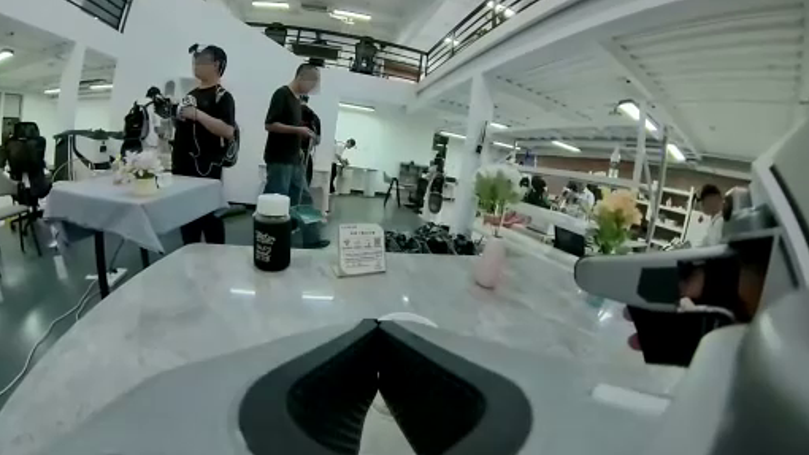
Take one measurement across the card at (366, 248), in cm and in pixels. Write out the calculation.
Actual span ~ 11.4 cm
Opposite edges: (337, 250), (385, 247)
Span in pixels = sqrt((385 - 337)**2 + (250 - 247)**2) = 48 px
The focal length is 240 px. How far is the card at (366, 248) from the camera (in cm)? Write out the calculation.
Distance = focal length * actual span / span in pixels = 240 * 11.4 / 48 = 57.0 cm
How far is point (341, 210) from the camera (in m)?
4.212
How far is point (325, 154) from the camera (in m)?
3.508
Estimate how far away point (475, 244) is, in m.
2.899
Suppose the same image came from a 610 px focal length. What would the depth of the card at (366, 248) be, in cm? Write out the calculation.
Distance = focal length * actual span / span in pixels = 610 * 11.4 / 48 = 144.9 cm
